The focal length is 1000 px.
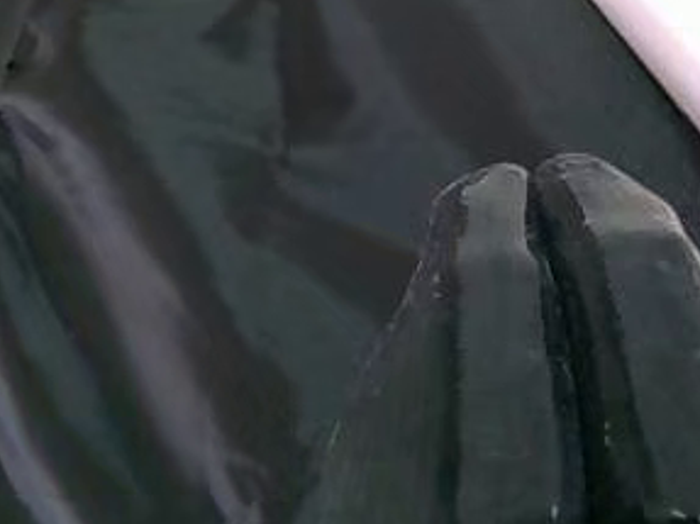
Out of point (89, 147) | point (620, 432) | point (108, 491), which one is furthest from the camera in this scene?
point (89, 147)

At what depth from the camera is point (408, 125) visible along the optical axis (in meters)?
0.29

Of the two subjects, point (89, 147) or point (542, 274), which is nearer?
point (542, 274)

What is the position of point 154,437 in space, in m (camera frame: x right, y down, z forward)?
(-0.048, 0.043, 0.260)

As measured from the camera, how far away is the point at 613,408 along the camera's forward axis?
0.06m

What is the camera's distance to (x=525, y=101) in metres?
0.28

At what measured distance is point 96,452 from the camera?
26.5cm

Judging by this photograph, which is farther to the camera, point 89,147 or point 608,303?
point 89,147

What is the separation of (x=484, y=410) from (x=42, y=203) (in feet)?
0.99

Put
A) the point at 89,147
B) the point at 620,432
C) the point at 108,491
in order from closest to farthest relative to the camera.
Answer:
the point at 620,432, the point at 108,491, the point at 89,147

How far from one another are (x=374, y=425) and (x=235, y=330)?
0.20 metres

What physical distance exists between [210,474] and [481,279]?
0.18 metres

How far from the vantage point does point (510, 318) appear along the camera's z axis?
2.74 inches

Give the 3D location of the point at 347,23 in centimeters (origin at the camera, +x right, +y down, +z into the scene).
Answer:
(-0.1, -8.4, 34.6)

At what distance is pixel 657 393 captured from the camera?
6.2cm

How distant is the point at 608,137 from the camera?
0.26m

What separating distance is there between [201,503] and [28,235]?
0.13 m

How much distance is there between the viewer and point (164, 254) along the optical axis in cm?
30.0

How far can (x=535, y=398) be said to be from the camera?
64mm

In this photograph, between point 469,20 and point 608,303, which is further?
point 469,20

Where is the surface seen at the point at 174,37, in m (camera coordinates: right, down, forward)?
(-0.067, -0.086, 0.384)

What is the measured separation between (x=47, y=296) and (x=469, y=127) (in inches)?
5.30

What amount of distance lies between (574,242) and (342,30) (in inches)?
11.01
